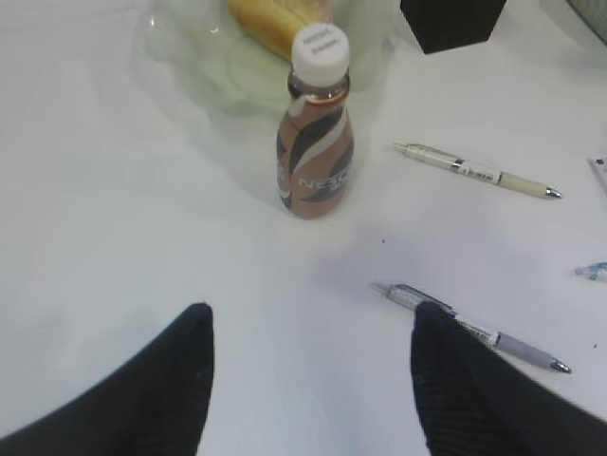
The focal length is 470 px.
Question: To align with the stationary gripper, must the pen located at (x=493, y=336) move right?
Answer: No.

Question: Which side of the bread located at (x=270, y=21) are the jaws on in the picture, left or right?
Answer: Right.

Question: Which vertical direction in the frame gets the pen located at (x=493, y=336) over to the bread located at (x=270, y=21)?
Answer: Up.

